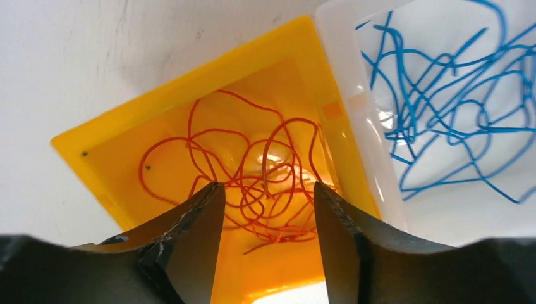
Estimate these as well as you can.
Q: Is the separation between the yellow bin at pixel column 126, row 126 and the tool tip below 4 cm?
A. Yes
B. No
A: B. No
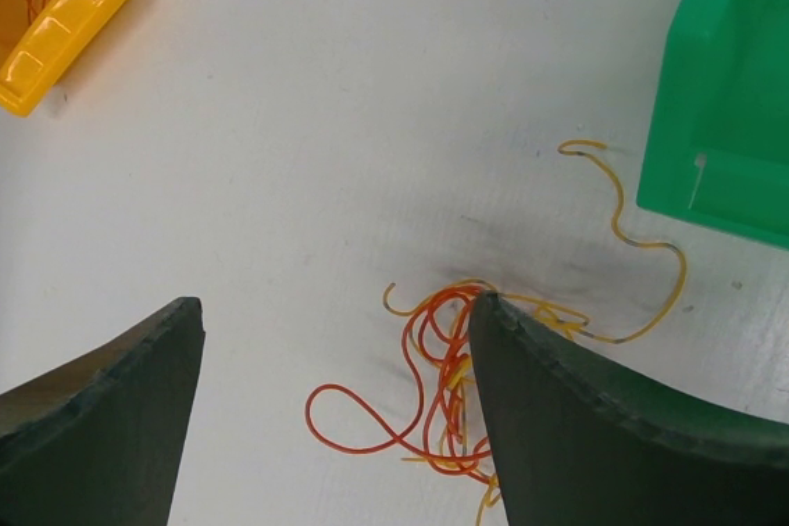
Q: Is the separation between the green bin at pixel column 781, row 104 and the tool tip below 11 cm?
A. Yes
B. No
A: B. No
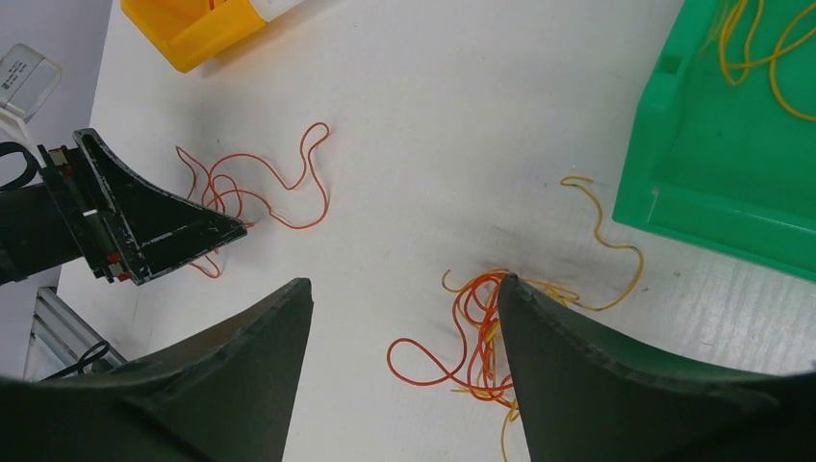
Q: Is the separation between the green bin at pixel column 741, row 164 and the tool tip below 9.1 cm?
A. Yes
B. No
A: B. No
